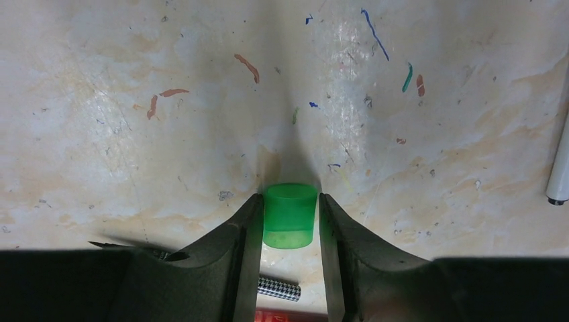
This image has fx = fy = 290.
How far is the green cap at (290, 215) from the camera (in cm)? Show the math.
Real size: about 3.3 cm
Endpoints: (290, 183), (290, 249)
Apparent size = 249 - 183 = 66 px
Distance from the camera = focal length * real size / apparent size = 290 * 3.3 / 66 = 14.5 cm
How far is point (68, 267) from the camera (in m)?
0.033
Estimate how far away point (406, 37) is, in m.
0.123
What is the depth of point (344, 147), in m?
0.144
